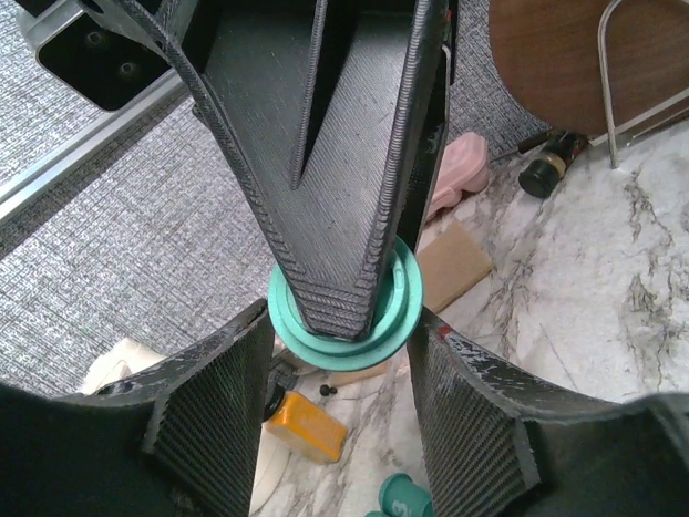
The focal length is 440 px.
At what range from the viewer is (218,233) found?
0.762 m

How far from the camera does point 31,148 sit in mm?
613

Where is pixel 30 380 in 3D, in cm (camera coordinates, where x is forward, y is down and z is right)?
(54.8, 15.6, -40.2)

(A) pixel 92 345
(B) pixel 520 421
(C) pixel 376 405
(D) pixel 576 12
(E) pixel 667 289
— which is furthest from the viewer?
(A) pixel 92 345

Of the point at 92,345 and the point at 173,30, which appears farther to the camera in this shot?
the point at 92,345

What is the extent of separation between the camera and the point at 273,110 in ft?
0.330

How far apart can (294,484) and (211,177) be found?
0.529 m

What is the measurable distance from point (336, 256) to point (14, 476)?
64 millimetres

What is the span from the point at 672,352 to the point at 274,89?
321 millimetres

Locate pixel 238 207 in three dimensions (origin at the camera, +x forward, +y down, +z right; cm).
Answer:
(80.1, -9.4, -19.6)

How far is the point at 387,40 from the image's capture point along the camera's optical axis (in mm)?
96

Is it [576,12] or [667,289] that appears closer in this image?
[667,289]

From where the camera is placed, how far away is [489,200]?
61.7cm

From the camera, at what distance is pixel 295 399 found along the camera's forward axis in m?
0.465

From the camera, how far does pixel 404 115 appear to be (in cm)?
8.9

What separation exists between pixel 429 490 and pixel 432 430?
11.39 inches

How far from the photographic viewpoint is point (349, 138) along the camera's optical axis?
95mm

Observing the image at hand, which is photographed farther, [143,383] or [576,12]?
[576,12]

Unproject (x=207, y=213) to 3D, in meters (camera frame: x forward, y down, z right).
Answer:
(0.760, -0.080, -0.240)

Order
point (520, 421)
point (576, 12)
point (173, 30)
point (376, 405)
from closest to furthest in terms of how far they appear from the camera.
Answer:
point (520, 421)
point (173, 30)
point (576, 12)
point (376, 405)

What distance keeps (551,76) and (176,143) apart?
0.600 m

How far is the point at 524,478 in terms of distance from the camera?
0.197 feet

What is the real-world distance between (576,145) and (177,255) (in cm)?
59.7
